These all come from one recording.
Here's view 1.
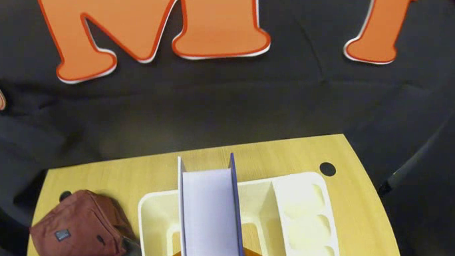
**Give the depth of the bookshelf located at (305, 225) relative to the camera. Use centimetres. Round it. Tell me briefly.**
About 33 cm.

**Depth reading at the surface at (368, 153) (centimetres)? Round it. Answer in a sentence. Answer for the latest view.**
The surface at (368, 153) sits about 69 cm away.

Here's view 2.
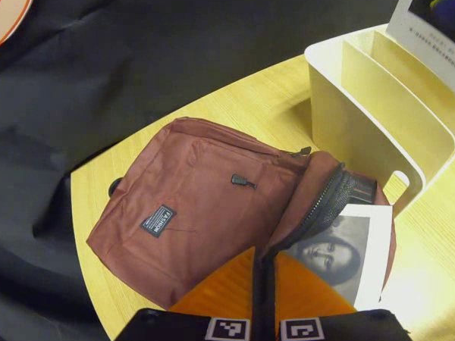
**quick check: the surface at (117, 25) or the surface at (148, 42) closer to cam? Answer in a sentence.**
The surface at (117, 25) is closer to the camera.

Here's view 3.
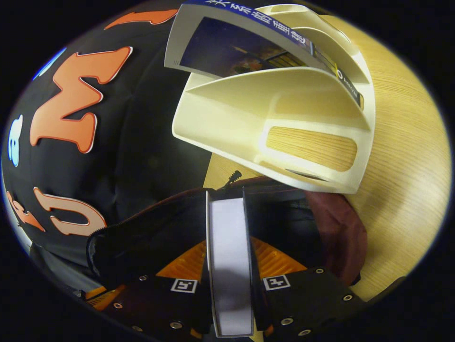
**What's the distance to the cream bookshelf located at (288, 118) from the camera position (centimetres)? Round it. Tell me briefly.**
22 cm.

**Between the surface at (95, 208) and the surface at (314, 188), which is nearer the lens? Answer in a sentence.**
Pretty sure it's the surface at (314, 188).

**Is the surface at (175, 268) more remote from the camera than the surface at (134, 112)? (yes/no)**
no

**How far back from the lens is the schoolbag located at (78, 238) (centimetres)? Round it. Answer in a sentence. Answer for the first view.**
It's roughly 34 cm from the lens.

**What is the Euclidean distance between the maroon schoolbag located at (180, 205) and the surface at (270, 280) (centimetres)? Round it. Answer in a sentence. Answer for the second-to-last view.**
The distance is about 24 cm.

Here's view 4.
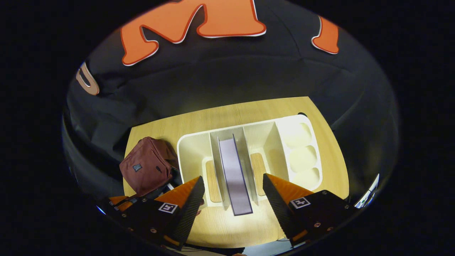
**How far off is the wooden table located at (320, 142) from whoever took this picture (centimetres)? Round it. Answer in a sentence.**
The depth is 35 cm.

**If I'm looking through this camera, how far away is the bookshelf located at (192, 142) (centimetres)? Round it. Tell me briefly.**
28 cm, roughly.

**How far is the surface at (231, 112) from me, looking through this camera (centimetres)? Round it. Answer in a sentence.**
I'd say 49 cm.

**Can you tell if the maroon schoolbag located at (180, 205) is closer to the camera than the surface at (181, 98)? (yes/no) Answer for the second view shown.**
yes

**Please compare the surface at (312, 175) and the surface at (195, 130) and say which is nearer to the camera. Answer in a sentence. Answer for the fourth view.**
The surface at (312, 175) is the nearer one.

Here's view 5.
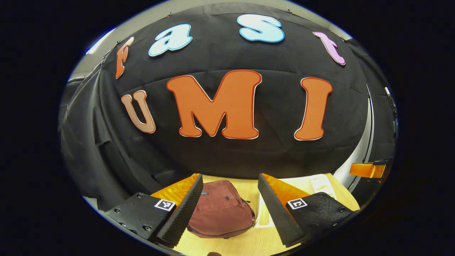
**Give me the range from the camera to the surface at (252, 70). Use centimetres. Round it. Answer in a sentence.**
Its depth is about 26 cm.

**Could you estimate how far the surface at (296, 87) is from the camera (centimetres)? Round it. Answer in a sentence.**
The camera is 26 cm from the surface at (296, 87).

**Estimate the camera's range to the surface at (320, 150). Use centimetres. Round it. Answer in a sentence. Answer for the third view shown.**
The surface at (320, 150) sits about 18 cm away.

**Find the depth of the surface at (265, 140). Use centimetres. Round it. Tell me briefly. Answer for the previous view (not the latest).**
Somewhere near 33 cm.

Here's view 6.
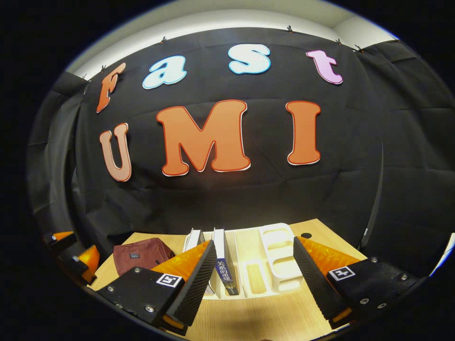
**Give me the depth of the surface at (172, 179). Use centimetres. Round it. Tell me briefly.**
Maybe 61 cm.

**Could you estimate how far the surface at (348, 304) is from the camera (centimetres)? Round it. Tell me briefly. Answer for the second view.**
Roughly 8 cm from the viewpoint.

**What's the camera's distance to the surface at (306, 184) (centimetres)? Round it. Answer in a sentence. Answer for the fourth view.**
The surface at (306, 184) sits about 21 cm away.

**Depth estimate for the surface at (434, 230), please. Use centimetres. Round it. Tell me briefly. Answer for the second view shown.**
27 cm.

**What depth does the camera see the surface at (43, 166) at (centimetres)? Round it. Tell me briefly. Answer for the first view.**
Close to 51 cm.

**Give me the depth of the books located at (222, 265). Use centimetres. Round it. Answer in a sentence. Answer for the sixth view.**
The depth is 28 cm.

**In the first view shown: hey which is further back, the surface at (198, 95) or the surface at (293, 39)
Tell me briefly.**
Farther: the surface at (198, 95)

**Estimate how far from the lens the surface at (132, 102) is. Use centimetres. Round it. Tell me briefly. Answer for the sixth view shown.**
52 cm from the camera.

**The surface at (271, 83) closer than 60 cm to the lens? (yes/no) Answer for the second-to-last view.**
yes

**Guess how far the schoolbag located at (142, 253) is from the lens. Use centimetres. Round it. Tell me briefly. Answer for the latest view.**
Around 45 cm.

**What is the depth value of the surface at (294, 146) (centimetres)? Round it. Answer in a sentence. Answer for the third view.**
It's about 22 cm away.

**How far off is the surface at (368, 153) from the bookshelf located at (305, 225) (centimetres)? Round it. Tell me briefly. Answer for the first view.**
roughly 55 cm

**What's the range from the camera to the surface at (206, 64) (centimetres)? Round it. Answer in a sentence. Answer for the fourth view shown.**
It's roughly 25 cm from the lens.

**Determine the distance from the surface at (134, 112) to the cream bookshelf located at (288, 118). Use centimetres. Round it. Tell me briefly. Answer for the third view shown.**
Best guess: 37 cm.

